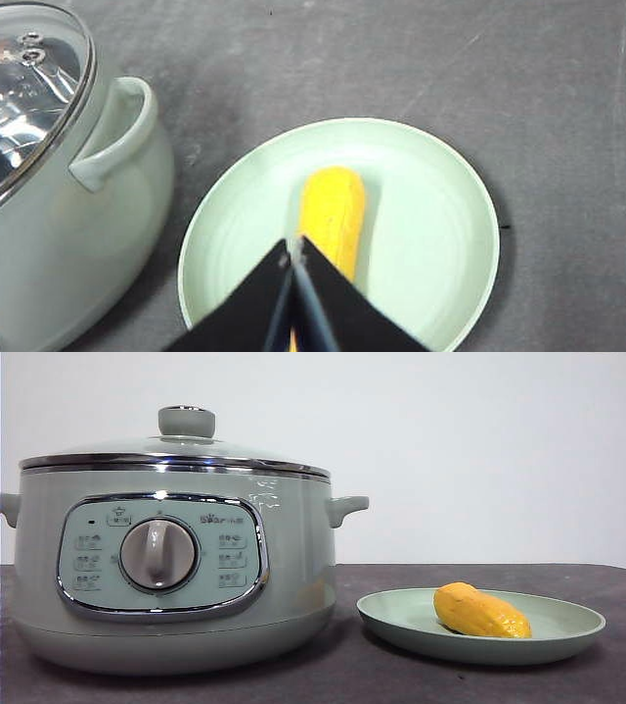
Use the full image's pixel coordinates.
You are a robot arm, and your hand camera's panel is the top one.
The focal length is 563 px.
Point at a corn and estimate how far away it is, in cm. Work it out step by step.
Position in the image: (334, 206)
Opposite edges: (301, 217), (360, 226)
Size in pixels = sqrt((360 - 301)^2 + (226 - 217)^2) = 60 px
True size ≈ 3.8 cm
Distance = focal length * true size / size in pixels = 563 * 3.8 / 60 = 35.7 cm
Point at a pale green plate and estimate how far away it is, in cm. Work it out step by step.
Position in the image: (435, 220)
Opposite edges: (195, 212), (500, 249)
Size in pixels = sqrt((500 - 195)^2 + (249 - 212)^2) = 307 px
True size ≈ 19.9 cm
Distance = focal length * true size / size in pixels = 563 * 19.9 / 307 = 36.5 cm
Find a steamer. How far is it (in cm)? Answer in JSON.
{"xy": [72, 233], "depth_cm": 32.1}
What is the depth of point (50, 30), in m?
0.407
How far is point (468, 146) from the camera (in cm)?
39.6
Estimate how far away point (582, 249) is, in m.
0.326
